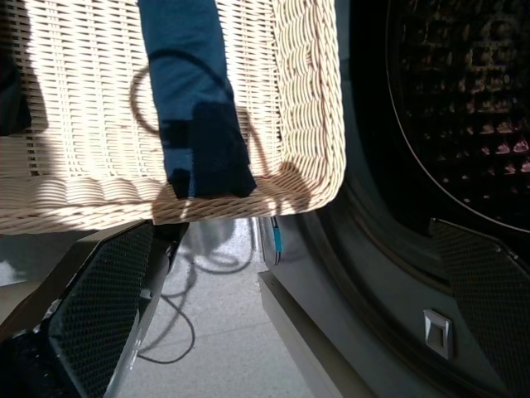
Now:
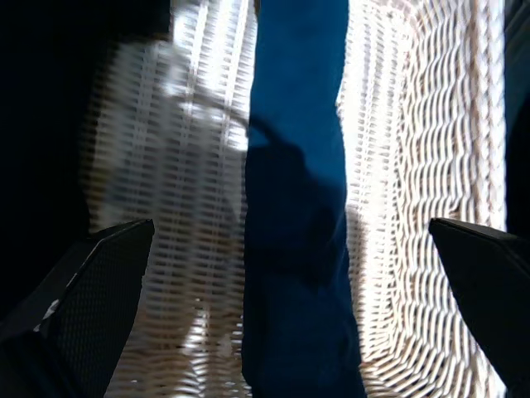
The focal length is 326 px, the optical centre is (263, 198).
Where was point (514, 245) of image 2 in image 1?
on the gripper
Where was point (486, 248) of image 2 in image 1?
on the gripper
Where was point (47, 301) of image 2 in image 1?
on the gripper
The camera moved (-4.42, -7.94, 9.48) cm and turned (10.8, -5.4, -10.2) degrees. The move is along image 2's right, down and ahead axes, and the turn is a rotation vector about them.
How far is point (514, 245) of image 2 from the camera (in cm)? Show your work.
In image 1: it moves with the camera, so can't triangulate
Depth by eye ≈ 7.5 cm
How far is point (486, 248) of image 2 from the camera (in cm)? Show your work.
In image 1: it moves with the camera, so can't triangulate
Depth by eye ≈ 8.0 cm
